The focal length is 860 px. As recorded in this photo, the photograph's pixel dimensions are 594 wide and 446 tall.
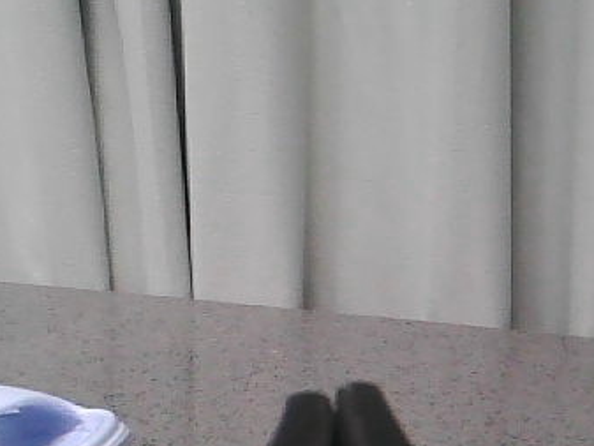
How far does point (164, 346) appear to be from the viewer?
0.629m

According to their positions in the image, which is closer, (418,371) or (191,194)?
(418,371)

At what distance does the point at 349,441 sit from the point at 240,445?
406mm

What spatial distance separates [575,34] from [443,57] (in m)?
0.095

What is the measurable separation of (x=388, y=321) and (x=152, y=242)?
0.209 m

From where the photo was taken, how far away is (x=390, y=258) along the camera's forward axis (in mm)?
691

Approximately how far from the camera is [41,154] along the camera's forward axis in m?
0.740

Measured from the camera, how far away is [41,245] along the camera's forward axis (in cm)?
76.2

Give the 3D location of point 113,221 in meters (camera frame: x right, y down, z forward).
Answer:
(-0.156, -0.002, 0.747)

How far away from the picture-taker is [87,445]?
325 mm

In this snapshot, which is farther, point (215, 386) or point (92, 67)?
point (92, 67)

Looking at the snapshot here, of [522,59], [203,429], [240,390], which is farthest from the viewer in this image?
[522,59]

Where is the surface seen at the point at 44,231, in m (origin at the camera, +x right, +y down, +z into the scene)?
(-0.217, 0.008, 0.757)

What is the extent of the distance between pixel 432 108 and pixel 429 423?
0.243m

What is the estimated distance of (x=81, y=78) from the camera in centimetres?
72.4

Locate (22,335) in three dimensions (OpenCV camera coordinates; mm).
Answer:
(-202, 83, 649)

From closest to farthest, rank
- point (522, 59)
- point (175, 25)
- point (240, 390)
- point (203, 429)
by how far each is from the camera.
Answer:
point (203, 429) → point (240, 390) → point (522, 59) → point (175, 25)

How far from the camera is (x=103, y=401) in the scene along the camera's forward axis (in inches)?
21.46

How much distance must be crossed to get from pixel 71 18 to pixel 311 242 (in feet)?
0.875

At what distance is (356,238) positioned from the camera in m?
0.702

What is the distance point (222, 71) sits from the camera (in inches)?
26.47

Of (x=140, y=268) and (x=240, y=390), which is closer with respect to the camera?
(x=240, y=390)

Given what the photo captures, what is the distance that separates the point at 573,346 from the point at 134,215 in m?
0.370
